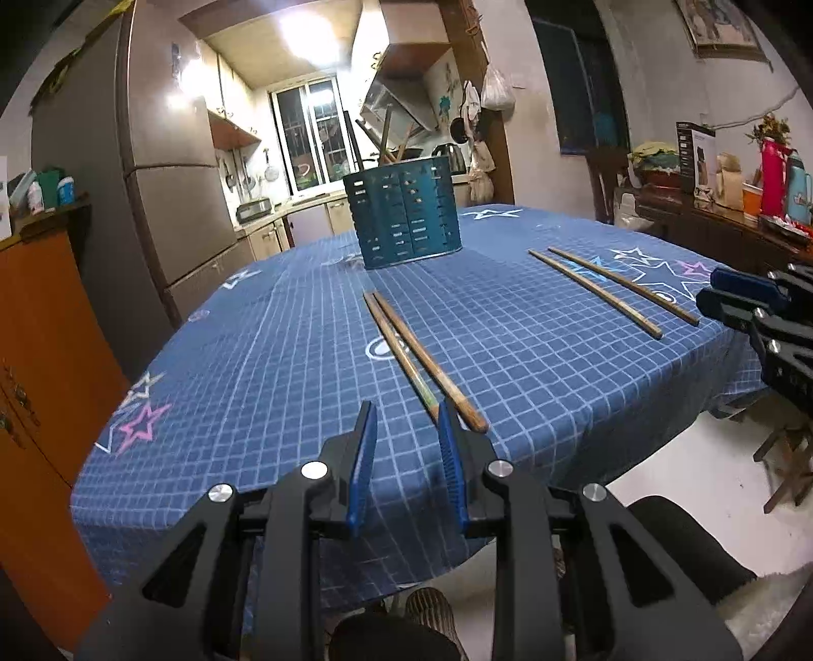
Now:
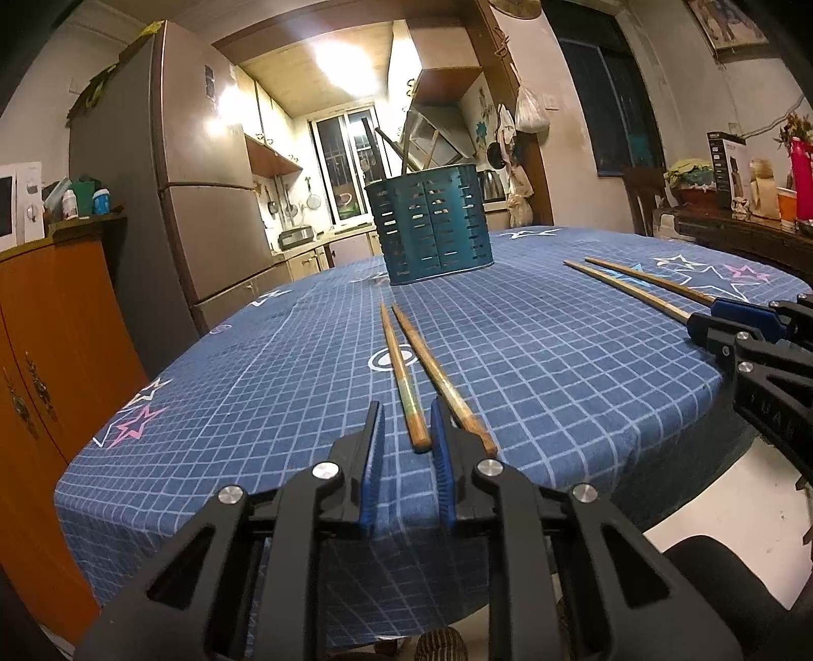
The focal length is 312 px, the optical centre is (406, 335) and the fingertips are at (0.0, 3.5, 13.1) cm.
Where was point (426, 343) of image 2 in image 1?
[414, 333]
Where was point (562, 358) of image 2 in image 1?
[532, 349]
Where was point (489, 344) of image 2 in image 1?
[470, 335]
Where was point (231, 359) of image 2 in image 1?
[224, 349]
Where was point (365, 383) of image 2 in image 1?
[367, 375]
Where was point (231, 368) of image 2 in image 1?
[228, 359]
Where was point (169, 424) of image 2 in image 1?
[181, 422]
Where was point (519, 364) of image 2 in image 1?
[497, 354]
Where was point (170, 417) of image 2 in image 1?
[180, 414]
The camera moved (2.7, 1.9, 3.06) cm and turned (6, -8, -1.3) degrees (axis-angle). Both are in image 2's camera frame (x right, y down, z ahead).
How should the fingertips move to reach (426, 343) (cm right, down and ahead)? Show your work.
Same point in image 1: (414, 333)
Lens distortion: small
Without the rotation = (414, 333) rotated by (-6, 8, 1.3) degrees = (458, 367)
Shift in x = 458 - 426 = 32 px
Pixels from centre = 458 - 406 = 52 px
Depth = (focal length · move right - pixels from centre · move ahead) / shift = (312 · 2.7 - 52 · 3.06) / 32 = (842.4 - 159.12) / 32 = 683.28 / 32 = 21.4 cm
Right of the camera = (x - centre x) · depth / focal length = (426 - 406) · 21.4 / 312 = 1.4 cm
Down from the camera = (y - centre y) · depth / focal length = (343 - 335) · 21.4 / 312 = 0.5 cm
From the fingertips = (right, down, depth) - fingertips = (1.4, 0.5, 21.4) - (0.0, 3.5, 13.1) = (1.4, -3.0, 8.3) cm
Between the fingers? no
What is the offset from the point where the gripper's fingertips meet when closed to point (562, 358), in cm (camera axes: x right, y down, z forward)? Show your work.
Same point in image 1: (532, 349)
Lens distortion: small
Without the rotation = (532, 349) rotated by (-6, 8, 1.3) degrees = (587, 388)
Shift in y = 388 - 358 = 30 px
Pixels from centre = 388 - 335 = 53 px
Depth = (focal length · move down - pixels from centre · move ahead) / shift = (312 · 1.9 - 53 · 3.06) / 30 = (592.8 - 162.18) / 30 = 430.62 / 30 = 14.4 cm
Right of the camera ≈ 7.9 cm
Down from the camera ≈ 1.2 cm
From the fingertips = (right, down, depth) - fingertips = (7.9, 1.2, 14.4) - (0.0, 3.5, 13.1) = (7.9, -2.3, 1.3) cm
Between the fingers? no
